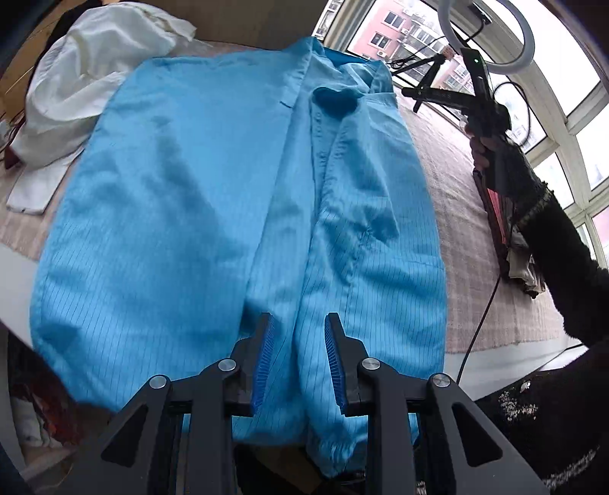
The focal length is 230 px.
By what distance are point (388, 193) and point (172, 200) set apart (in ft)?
0.704

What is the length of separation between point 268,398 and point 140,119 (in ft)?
1.007

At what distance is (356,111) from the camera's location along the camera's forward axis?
0.949 ft

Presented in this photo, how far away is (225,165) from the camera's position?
198 mm

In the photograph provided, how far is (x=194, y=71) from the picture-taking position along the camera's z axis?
0.863ft

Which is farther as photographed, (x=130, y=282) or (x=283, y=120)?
(x=283, y=120)

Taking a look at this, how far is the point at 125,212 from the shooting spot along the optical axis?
0.504 feet

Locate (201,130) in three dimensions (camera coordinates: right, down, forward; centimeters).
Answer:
(-10.8, -13.7, 21.0)

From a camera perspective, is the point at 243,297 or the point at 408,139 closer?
the point at 243,297

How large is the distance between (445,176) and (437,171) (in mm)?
28

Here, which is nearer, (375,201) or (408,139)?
(375,201)

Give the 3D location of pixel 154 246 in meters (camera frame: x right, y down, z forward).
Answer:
(-0.113, -0.008, 0.155)

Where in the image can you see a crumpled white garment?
[83, 84]

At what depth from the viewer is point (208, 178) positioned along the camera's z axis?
18.3cm

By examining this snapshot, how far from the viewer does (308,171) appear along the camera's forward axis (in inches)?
9.04

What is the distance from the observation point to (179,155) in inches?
7.28

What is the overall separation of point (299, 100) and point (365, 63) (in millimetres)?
296

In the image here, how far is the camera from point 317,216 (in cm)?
21.2
